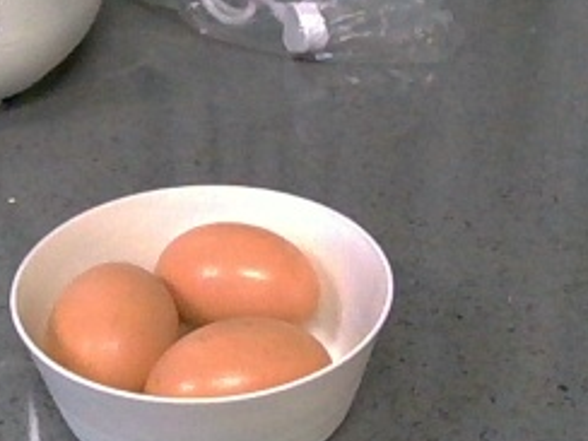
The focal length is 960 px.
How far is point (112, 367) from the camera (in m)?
0.290
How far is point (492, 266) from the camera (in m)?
0.396
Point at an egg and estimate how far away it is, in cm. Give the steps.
Pixel: (242, 355)
Edges: (160, 357), (328, 357)
Span in pixels = 328 − 160 = 168 px
Actual span ≈ 5.0 cm
Depth = focal length × actual span ÷ span in pixels = 960 × 5.0 ÷ 168 = 28.6 cm
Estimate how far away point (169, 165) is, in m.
0.483
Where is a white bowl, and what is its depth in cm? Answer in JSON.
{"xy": [251, 434], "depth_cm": 27.0}
